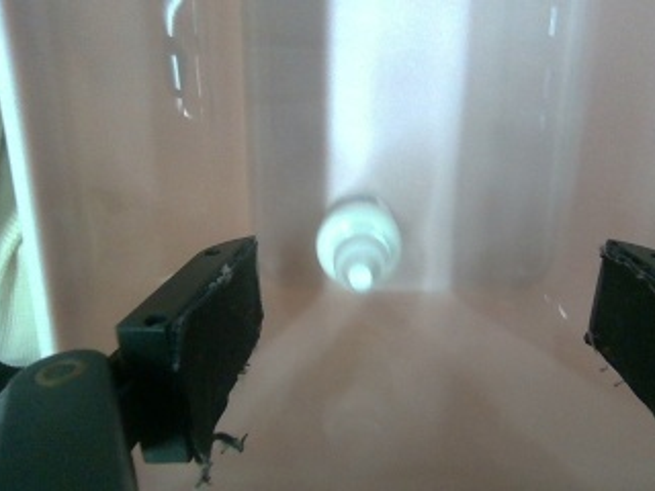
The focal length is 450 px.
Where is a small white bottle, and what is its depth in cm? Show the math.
Location: (357, 236)
Endpoints: (327, 274), (388, 213)
Size in the image = √((388 − 327)² + (274 − 213)²) = 86 px
Physical size ≈ 2.9 cm
Depth = focal length × physical size ÷ size in the image = 450 × 2.9 ÷ 86 = 15.2 cm
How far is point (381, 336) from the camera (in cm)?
22.1
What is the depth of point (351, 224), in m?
0.147
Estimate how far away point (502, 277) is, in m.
0.213
